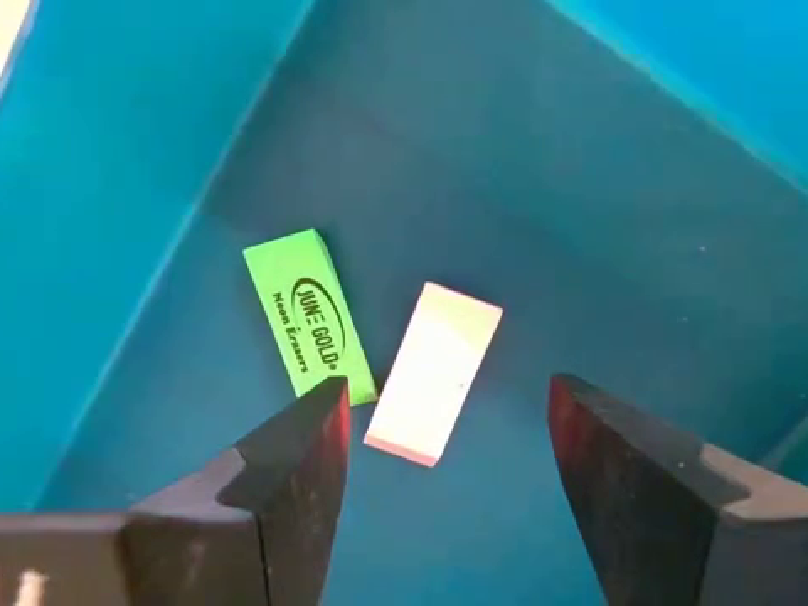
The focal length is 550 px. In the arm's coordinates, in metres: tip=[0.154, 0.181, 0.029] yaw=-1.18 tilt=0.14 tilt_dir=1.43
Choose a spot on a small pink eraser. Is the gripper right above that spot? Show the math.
Small pink eraser: at (455, 320)
Going straight down, the gripper lands at: (460, 340)
Error right in the image ≈ -0.001 m
Error up in the image ≈ 0.005 m
Image right, in the arm's axes = (cos(yaw), sin(yaw)) = (cos(-1.18), sin(-1.18)) = (0.381, -0.925)
Image up, in the arm's axes = (-sin(yaw), cos(yaw)) = (0.925, 0.381)
Move = error right × image right + error up × image up = -0.001 × (0.381, -0.925) + 0.005 × (0.925, 0.381) = (0.004, 0.003) m
New position = tip + move = (0.154, 0.181) + (0.004, 0.003) = (0.158, 0.184) m
Distance to move = √(0.004² + 0.003²) = 0.005 m
Lined up (within 0.02 m)? 0.005 < 0.02, so yes
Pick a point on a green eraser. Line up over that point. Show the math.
Green eraser: at (290, 268)
Going straight down, the gripper lands at: (460, 340)
Error right in the image ≈ -0.043 m
Error up in the image ≈ 0.019 m
Image right, in the arm's axes = (cos(yaw), sin(yaw)) = (cos(-1.18), sin(-1.18)) = (0.381, -0.925)
Image up, in the arm's axes = (-sin(yaw), cos(yaw)) = (0.925, 0.381)
Move = error right × image right + error up × image up = -0.043 × (0.381, -0.925) + 0.019 × (0.925, 0.381) = (0.001, 0.047) m
New position = tip + move = (0.154, 0.181) + (0.001, 0.047) = (0.155, 0.228) m
Distance to move = √(0.001² + 0.047²) = 0.047 m
Lined up already (within 0.02 m)? 0.047 ≥ 0.02, so no
